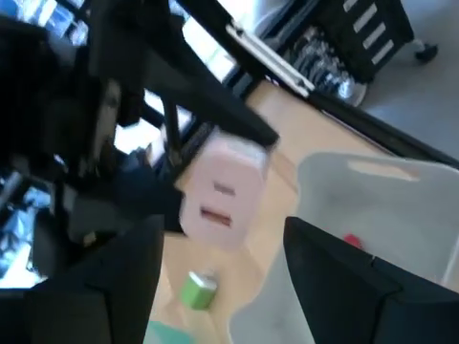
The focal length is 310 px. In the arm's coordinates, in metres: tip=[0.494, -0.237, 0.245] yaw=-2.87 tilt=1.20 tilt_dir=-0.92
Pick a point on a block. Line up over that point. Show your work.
Block: at (222, 192)
Going straight down, the gripper lands at: (420, 340)
Offset right in the image ≈ 0.003 m
Offset up in the image ≈ 0.013 m
Image right, in the arm's axes = (cos(yaw), sin(yaw)) = (cos(-2.87), sin(-2.87)) = (-0.963, -0.268)
Image up, in the arm's axes = (-sin(yaw), cos(yaw)) = (0.268, -0.963)
Move = offset right · image right + offset up · image up = 0.003 · (-0.963, -0.268) + 0.013 · (0.268, -0.963) = (0.001, -0.013) m
New position = tip + move = (0.494, -0.237) + (0.001, -0.013) = (0.495, -0.250) m
Distance to move = √(0.001² + (-0.013)²) = 0.013 m
Lined up before moving (within 0.02 m)? 0.013 < 0.02, so yes
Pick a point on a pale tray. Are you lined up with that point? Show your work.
Pale tray: at (382, 215)
Going straight down, the gripper lands at: (420, 340)
Offset right in the image ≈ 0.014 m, ignoring height (the point only appears left of the landing spot because of the viewpoint)
Offset up in the image ≈ 0.107 m
Image right, in the arm's axes = (cos(yaw), sin(yaw)) = (cos(-2.87), sin(-2.87)) = (-0.963, -0.268)
Image up, in the arm's axes = (-sin(yaw), cos(yaw)) = (0.268, -0.963)
Move = offset right · image right + offset up · image up = 0.014 · (-0.963, -0.268) + 0.107 · (0.268, -0.963) = (0.015, -0.107) m
New position = tip + move = (0.494, -0.237) + (0.015, -0.107) = (0.509, -0.344) m
Distance to move = √(0.015² + (-0.107)²) = 0.108 m
Lined up (within 0.02 m)? 0.108 ≥ 0.02, so no
